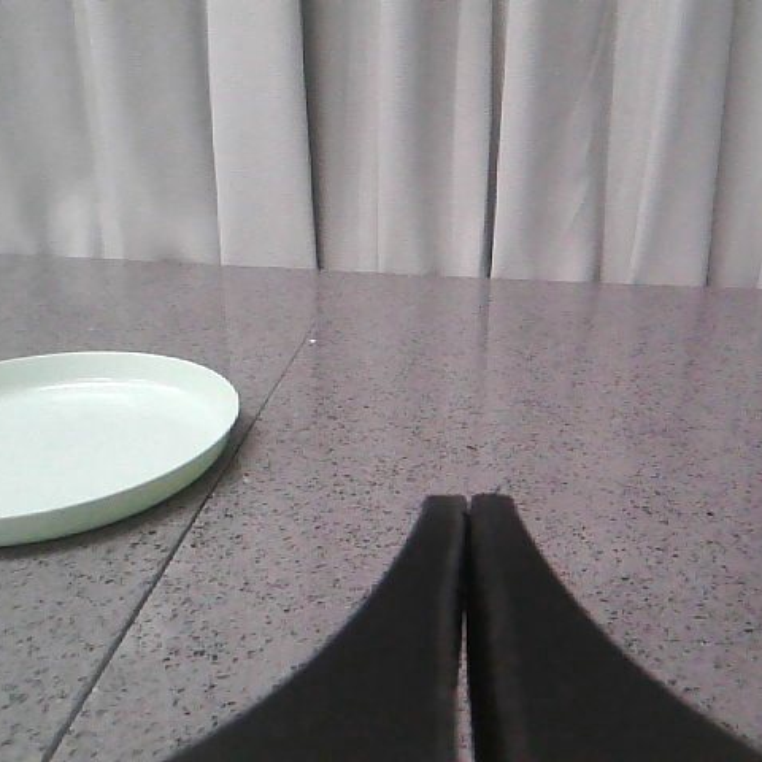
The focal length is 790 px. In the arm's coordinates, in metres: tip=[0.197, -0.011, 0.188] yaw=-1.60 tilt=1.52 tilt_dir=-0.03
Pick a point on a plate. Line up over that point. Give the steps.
Plate: pixel (75, 435)
Where the gripper would land: below the image
Error right in the image ~ -0.197 m
Error up in the image ~ 0.258 m
Image right, in the arm's axes = (cos(yaw), sin(yaw)) = (cos(-1.60), sin(-1.60)) = (-0.029, -1.000)
Image up, in the arm's axes = (-sin(yaw), cos(yaw)) = (1.000, -0.029)
Move = error right * image right + error up * image up = -0.197 * (-0.029, -1.000) + 0.258 * (1.000, -0.029) = (0.264, 0.190) m
Goal = tip + move = (0.197, -0.011) + (0.264, 0.190) = (0.461, 0.179) m
Distance to move = sqrt(0.264**2 + 0.190**2) = 0.325 m
Already lined up (within 0.02 m)? 0.325 >= 0.02, so no
